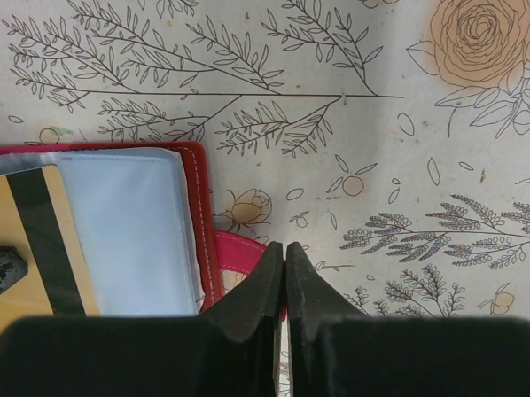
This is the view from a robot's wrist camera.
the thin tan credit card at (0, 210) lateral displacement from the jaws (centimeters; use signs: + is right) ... -12.0
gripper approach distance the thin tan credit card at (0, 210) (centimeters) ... 1.8
